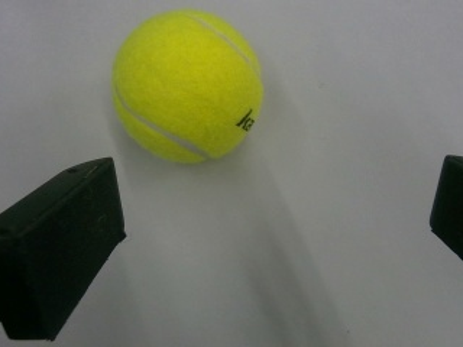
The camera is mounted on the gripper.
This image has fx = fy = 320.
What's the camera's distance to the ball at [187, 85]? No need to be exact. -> about 5 inches
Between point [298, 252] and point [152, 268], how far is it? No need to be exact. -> about 3 inches
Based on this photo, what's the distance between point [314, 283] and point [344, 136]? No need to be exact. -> about 3 inches
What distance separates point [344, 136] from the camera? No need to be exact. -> about 7 inches
